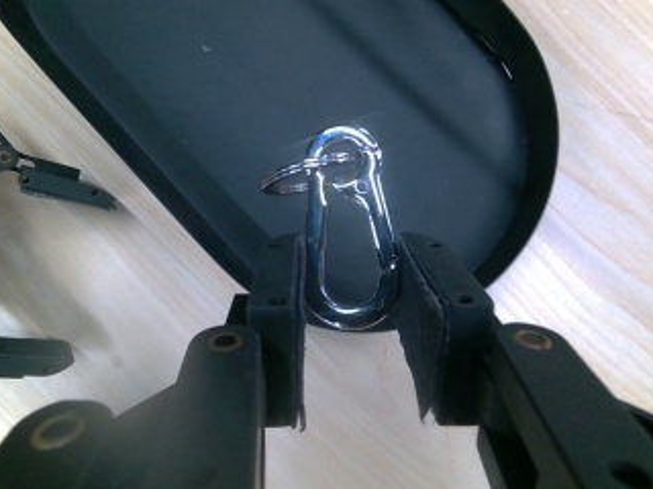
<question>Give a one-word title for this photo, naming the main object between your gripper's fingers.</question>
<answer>Carabiner</answer>
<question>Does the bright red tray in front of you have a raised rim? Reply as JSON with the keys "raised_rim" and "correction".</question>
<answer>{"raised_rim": true, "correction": "The tray is black, not bright red."}</answer>
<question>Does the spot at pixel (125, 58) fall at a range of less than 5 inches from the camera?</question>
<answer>No.</answer>
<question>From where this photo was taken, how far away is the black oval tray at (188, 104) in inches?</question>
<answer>About 8.3 inches.</answer>
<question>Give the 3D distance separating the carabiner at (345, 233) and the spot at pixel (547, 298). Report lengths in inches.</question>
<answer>About 3.9 inches.</answer>
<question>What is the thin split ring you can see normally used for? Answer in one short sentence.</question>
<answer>It is normally used to hold keys or attach small items together.</answer>
